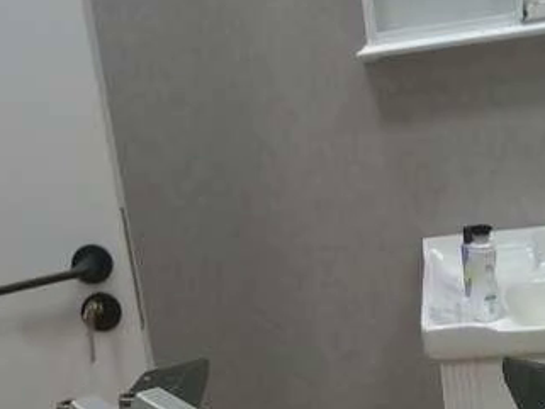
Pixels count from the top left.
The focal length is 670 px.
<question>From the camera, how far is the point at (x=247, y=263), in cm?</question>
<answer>Roughly 144.2 centimetres.</answer>
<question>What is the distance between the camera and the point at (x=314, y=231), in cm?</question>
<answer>Roughly 139.6 centimetres.</answer>
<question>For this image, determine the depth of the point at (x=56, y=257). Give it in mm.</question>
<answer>Roughly 888 millimetres.</answer>
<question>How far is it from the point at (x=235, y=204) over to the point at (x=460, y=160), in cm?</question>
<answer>Roughly 47.4 centimetres.</answer>
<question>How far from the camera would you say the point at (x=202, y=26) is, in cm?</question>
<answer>Roughly 138.2 centimetres.</answer>
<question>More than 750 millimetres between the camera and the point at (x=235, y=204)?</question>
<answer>Yes.</answer>
